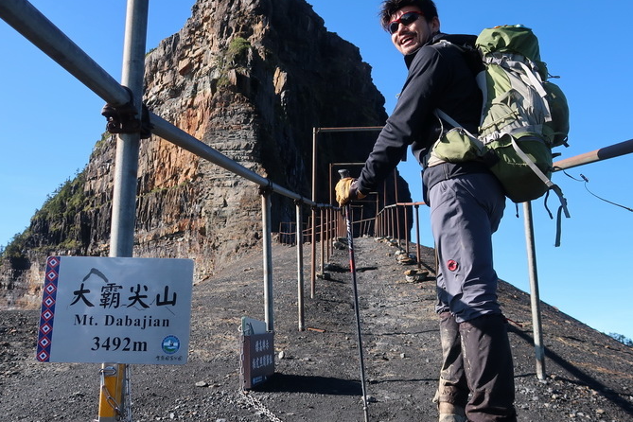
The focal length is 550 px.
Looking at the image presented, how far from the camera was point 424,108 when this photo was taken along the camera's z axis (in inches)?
93.0

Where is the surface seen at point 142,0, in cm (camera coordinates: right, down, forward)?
(-63, -77, 200)

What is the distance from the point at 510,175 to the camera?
2226 mm

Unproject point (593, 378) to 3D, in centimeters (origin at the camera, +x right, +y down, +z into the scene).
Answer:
(184, 111, 362)

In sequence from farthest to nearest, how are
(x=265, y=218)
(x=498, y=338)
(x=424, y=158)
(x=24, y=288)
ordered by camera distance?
(x=24, y=288)
(x=265, y=218)
(x=424, y=158)
(x=498, y=338)

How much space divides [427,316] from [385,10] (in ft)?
14.5

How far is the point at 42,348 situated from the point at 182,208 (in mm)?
31856

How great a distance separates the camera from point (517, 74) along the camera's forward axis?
2322mm

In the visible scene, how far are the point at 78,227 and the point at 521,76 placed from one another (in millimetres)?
48271

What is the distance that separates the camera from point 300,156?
40.0m

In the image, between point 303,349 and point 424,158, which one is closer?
point 424,158

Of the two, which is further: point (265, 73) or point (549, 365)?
point (265, 73)

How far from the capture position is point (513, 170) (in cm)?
221

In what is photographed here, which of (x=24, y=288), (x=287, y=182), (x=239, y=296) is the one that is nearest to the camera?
(x=239, y=296)

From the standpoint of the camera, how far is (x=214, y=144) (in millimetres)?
30305

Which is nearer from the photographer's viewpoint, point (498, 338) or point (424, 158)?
point (498, 338)

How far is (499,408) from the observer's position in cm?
206

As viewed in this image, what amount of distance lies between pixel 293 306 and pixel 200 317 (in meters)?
1.36

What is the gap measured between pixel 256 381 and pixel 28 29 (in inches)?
106

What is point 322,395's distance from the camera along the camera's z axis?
3469 mm

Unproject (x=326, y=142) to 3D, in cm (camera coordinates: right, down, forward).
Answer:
(93, -607, 4835)

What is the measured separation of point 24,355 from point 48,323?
3.36 meters

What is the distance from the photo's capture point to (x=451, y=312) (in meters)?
2.48
